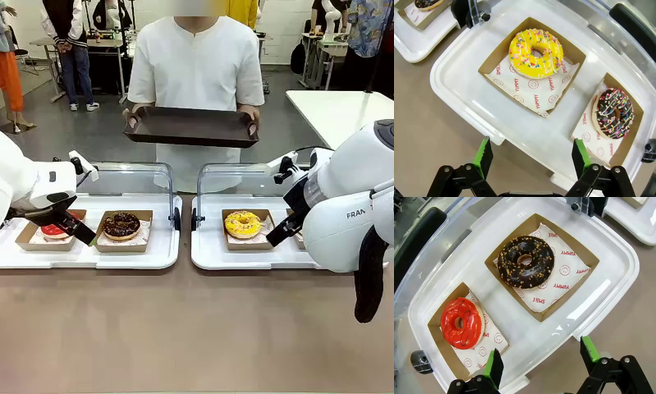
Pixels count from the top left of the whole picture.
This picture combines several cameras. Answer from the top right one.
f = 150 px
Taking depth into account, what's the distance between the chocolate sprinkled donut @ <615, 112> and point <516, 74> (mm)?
around 186mm
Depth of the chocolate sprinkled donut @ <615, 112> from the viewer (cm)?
around 22.8cm
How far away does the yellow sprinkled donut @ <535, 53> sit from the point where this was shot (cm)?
around 24.9cm
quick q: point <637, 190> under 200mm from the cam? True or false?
false
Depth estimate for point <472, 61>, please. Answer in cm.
around 24.7cm
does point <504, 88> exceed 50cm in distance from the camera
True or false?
false
